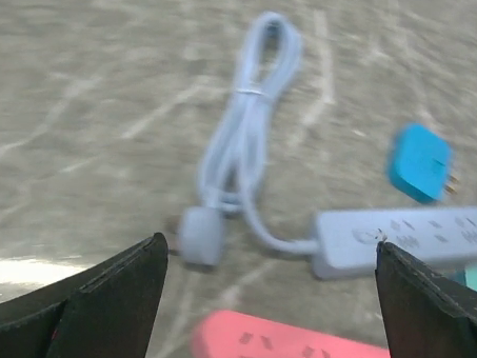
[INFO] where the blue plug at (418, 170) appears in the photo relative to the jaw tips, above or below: above
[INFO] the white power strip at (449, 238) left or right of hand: right
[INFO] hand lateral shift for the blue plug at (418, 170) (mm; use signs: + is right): 120
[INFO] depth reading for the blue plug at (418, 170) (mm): 363
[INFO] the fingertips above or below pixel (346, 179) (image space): below
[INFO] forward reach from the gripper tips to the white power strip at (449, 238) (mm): 108
